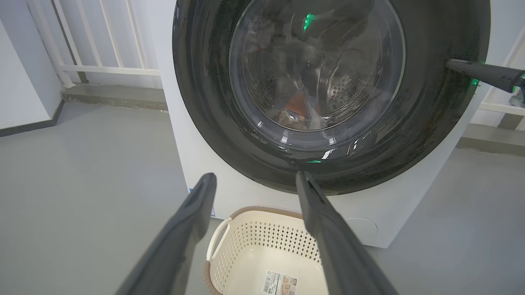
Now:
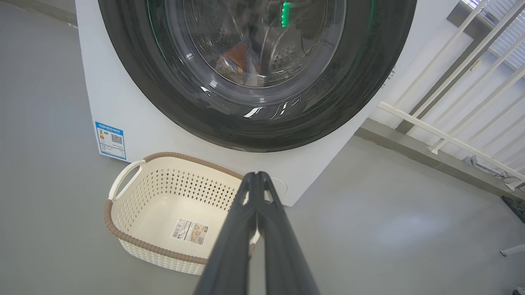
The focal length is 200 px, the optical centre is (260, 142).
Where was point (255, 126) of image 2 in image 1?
[325, 167]
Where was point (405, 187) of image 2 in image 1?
out of view
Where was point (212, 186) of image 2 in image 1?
[294, 234]
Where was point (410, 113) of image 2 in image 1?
[512, 103]
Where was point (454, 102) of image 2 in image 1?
out of view
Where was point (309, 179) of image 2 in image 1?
[403, 215]
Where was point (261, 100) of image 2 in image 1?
[331, 140]
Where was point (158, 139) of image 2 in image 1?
[238, 195]
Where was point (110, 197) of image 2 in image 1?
[208, 258]
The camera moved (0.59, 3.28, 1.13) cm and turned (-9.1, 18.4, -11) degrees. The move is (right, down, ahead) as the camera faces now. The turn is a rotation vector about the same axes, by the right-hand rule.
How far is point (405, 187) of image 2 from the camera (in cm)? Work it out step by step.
Match in image 1: out of view, so can't triangulate
Depth ≈ 97.7 cm
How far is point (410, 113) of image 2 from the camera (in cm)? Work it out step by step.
Match in image 1: (512, 103)
Lens distortion: too large to triangulate
Depth ≈ 127.8 cm
